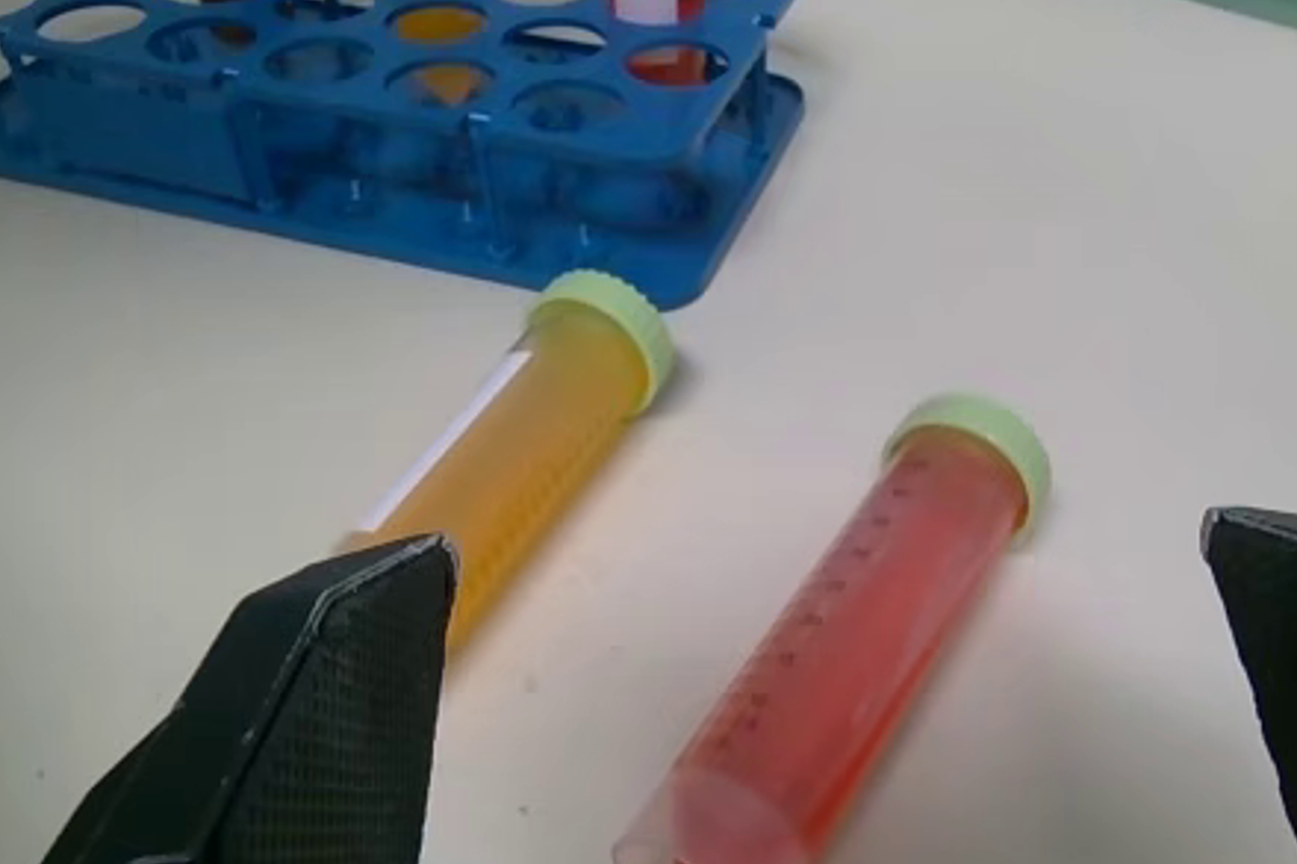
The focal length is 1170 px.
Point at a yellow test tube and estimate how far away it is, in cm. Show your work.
Pixel: (591, 361)
Opposite edges: (466, 408), (574, 495)
Size in pixels = √((574 - 466)² + (495 - 408)²) = 139 px
Real size ≈ 2.8 cm
Depth = focal length × real size / size in pixels = 1170 × 2.8 / 139 = 23.6 cm
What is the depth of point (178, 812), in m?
0.062
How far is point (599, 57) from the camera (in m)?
0.306
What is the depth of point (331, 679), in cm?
7.6
